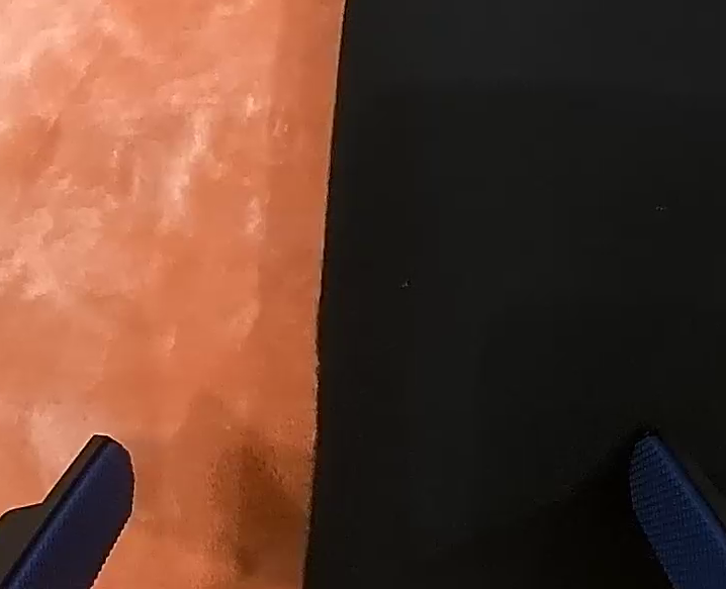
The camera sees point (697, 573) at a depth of 8.3 centimeters.
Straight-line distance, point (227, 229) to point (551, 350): 8.2 centimeters.
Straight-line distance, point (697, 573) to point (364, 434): 6.9 centimeters.
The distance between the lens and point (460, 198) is 13.1 centimeters.
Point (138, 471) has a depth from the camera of 14.1 centimeters.
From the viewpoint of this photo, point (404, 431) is 12.4 centimeters away.
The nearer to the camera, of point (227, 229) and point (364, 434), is point (364, 434).
